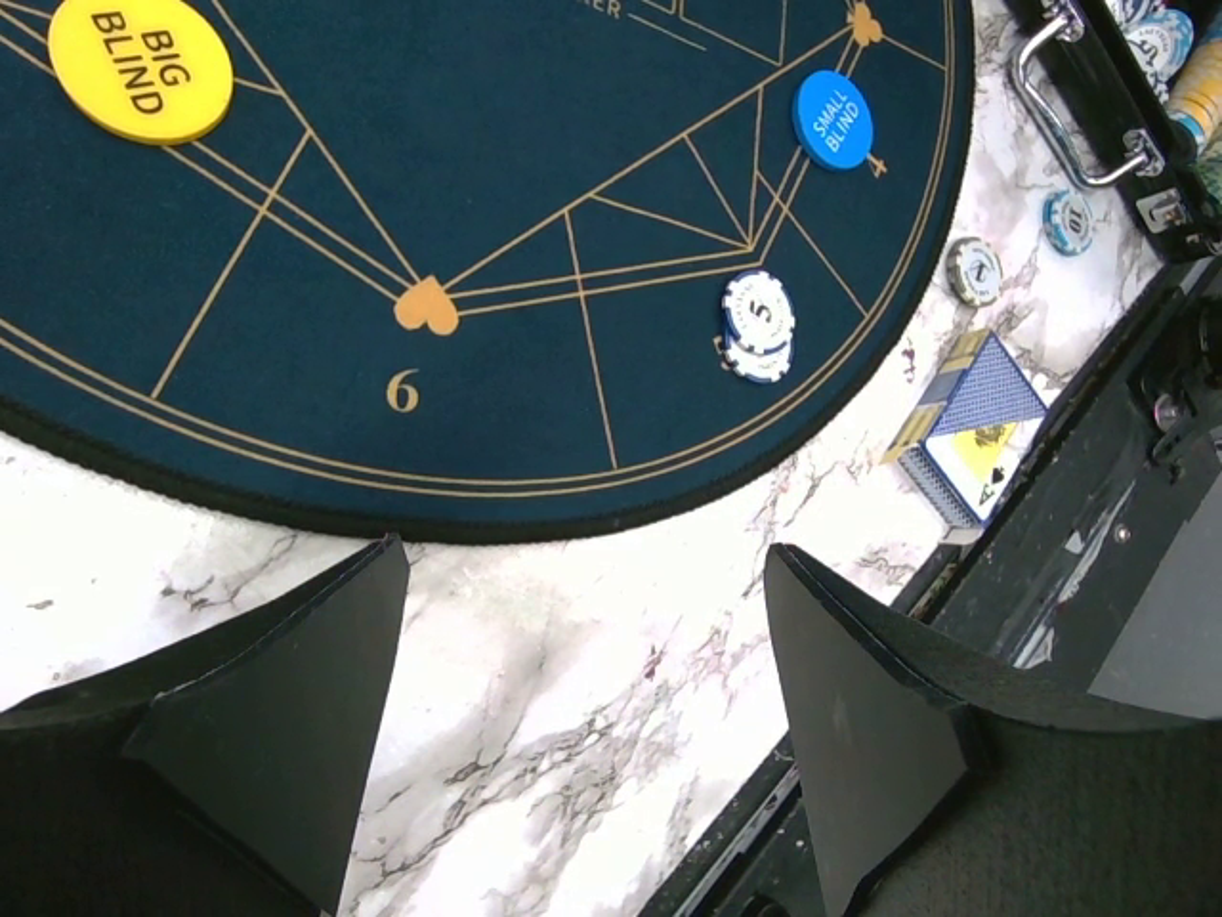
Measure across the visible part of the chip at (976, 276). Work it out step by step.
Real span: about 3.9 cm
Opposite edges: (964, 240), (986, 305)
Span in pixels = sqrt((986 - 964)^2 + (305 - 240)^2) = 69 px
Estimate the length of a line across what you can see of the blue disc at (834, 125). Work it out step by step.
Real span: about 5.0 cm
Opposite edges: (817, 73), (849, 169)
Span in pixels = sqrt((849 - 817)^2 + (169 - 73)^2) = 101 px
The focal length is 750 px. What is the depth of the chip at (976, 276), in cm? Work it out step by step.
Distance from the camera = focal length * real span / span in pixels = 750 * 3.9 / 69 = 42.4 cm
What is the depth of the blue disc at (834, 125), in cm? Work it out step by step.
Distance from the camera = focal length * real span / span in pixels = 750 * 5.0 / 101 = 37.1 cm
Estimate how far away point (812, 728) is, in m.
0.12
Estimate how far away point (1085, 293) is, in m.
0.49
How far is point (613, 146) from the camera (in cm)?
32.4
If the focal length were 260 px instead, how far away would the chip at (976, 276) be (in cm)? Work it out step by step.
Distance from the camera = focal length * real span / span in pixels = 260 * 3.9 / 69 = 14.7 cm
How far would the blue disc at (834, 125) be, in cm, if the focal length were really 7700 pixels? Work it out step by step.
Distance from the camera = focal length * real span / span in pixels = 7700 * 5.0 / 101 = 381.2 cm
